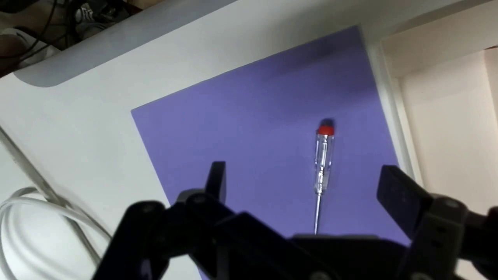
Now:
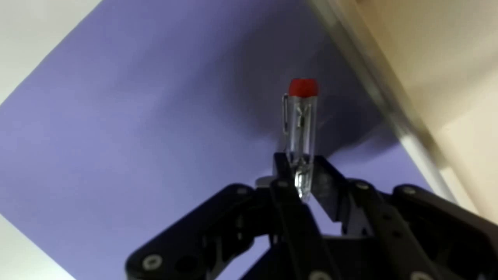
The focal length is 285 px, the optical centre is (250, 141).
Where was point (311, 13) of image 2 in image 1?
[379, 101]
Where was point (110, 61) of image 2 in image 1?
[258, 88]
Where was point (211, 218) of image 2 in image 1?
on the gripper
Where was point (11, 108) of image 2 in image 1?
[188, 93]
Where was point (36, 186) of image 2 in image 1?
[178, 141]
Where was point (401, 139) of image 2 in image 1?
hidden
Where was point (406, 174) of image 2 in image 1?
hidden
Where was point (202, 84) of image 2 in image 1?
[304, 117]
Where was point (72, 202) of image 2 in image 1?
[194, 158]
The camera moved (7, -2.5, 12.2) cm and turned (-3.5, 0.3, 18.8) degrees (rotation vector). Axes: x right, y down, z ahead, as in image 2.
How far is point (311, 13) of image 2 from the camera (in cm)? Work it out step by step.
Same point in image 1: (379, 101)
Lens distortion: small
With the camera's turn undone = (379, 101) rotated by (3.5, -0.3, -18.8) degrees = (356, 44)
Disparity in x = 356 - 311 = 45 px
Pixels from centre = 356 - 250 = 106 px
Depth = (focal length * move right - pixels from centre * move ahead) / disparity = (285 * 7 - 106 * 12.2) / 45 = (1995 - 1293.2) / 45 = 701.8 / 45 = 15.6 cm
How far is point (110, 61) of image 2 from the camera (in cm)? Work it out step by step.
Same point in image 1: (258, 88)
Lens distortion: small
With the camera's turn undone = (258, 88) rotated by (3.5, -0.3, -18.8) degrees = (236, 71)
Disparity in x = 236 - 110 = 126 px
Pixels from centre = 236 - 250 = -14 px
Depth = (focal length * move right - pixels from centre * move ahead) / disparity = (285 * 7 - (-14) * 12.2) / 126 = (1995 - (-170.8)) / 126 = 2165.8 / 126 = 17.2 cm
